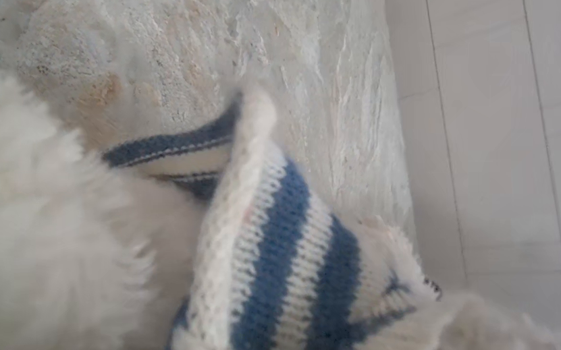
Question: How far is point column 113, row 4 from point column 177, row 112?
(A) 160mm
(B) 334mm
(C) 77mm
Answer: (C) 77mm

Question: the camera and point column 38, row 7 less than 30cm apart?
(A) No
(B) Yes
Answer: (B) Yes

